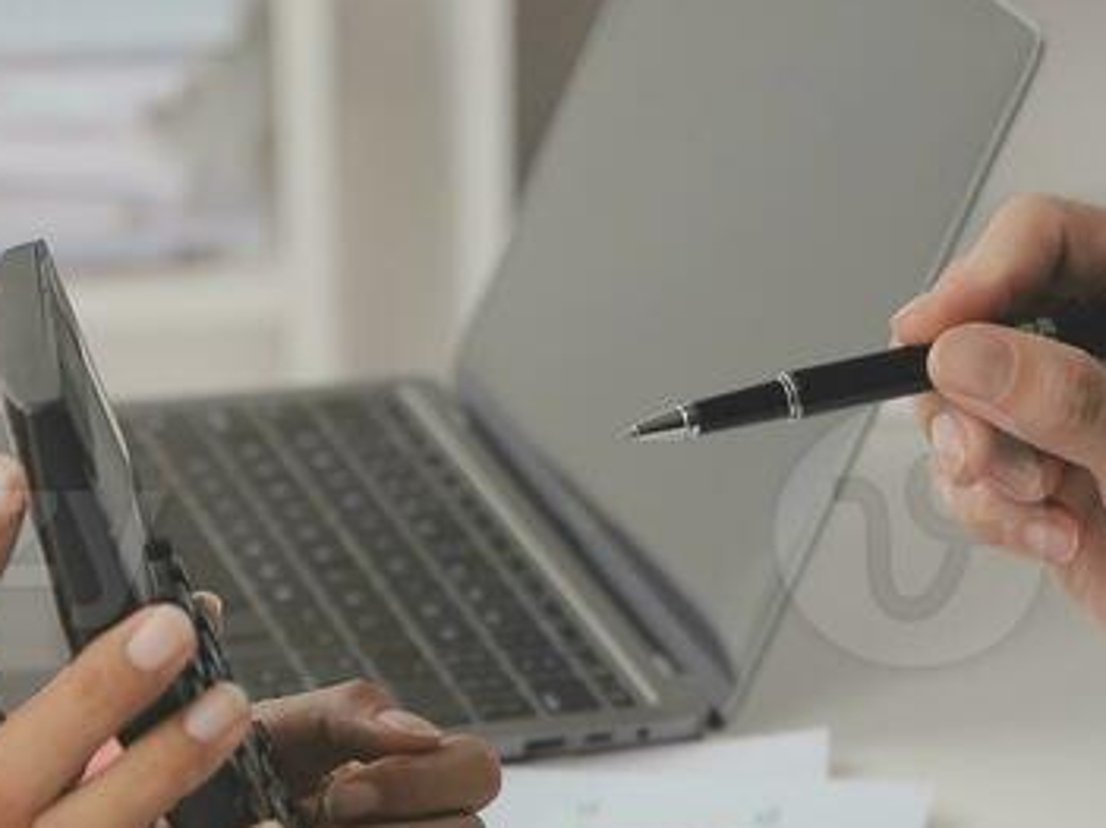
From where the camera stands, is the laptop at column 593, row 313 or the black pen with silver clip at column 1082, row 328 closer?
The black pen with silver clip
